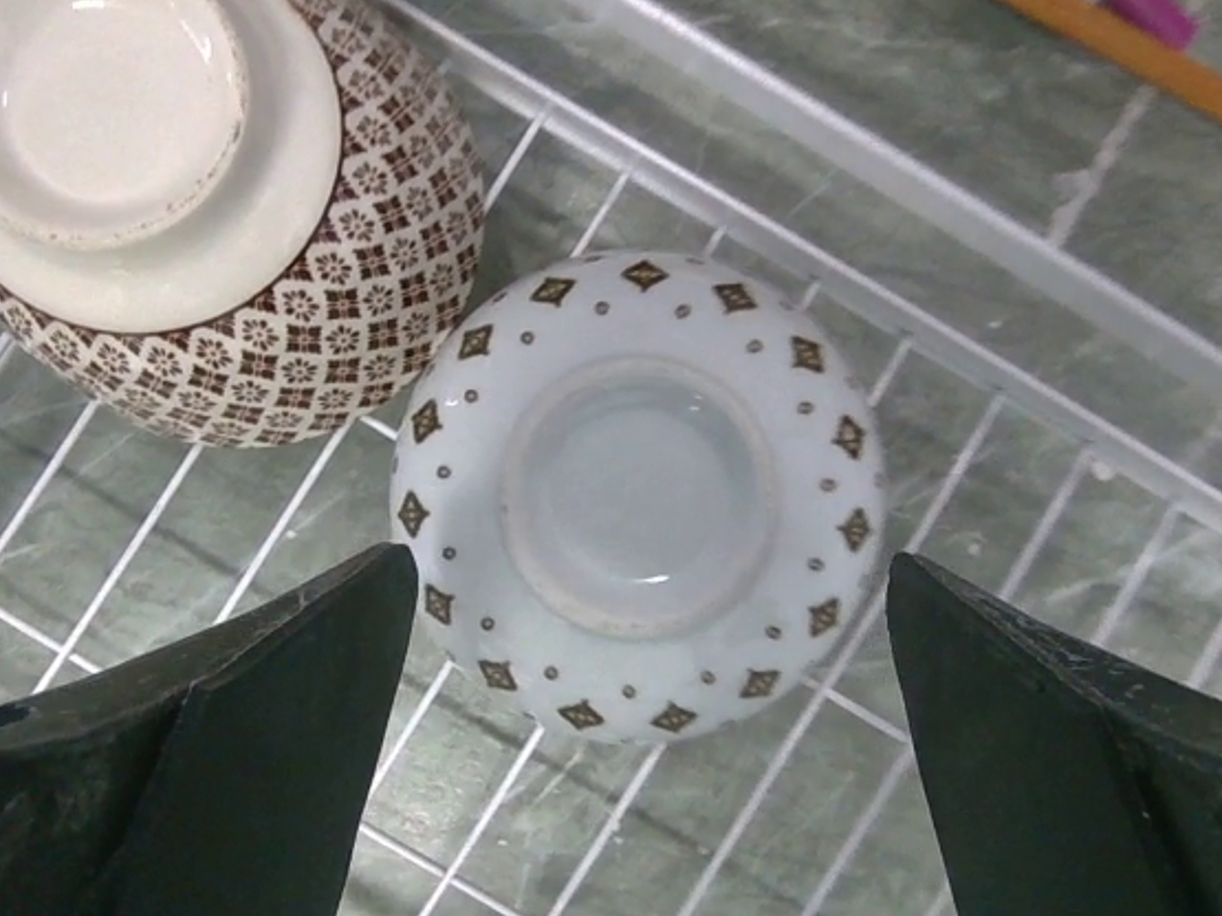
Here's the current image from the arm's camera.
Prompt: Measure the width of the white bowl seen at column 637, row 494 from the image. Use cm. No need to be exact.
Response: 10

